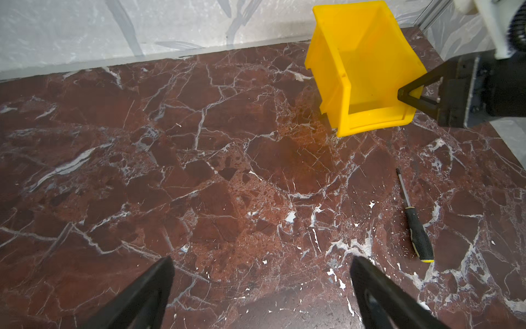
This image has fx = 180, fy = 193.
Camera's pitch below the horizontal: 68°
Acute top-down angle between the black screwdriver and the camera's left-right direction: 89°
